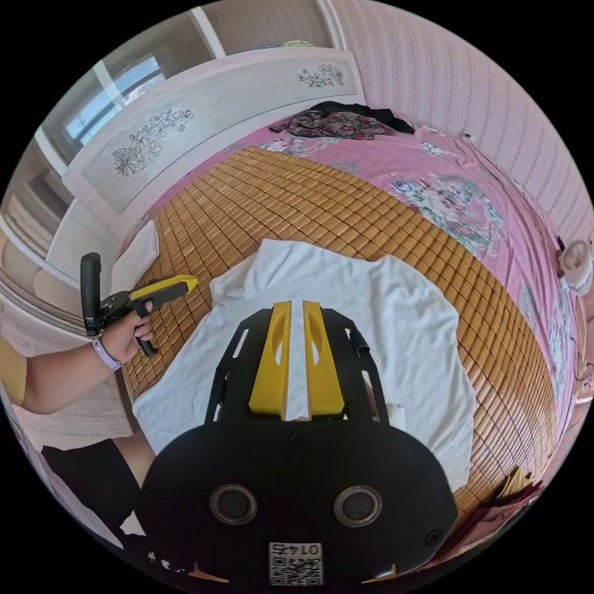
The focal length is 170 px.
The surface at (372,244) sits 28.3 cm from the camera.
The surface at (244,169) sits 46.4 cm from the camera.
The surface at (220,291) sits 30.3 cm from the camera.
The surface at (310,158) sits 42.6 cm from the camera.
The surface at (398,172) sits 34.9 cm from the camera.
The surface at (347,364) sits 7.3 cm from the camera.
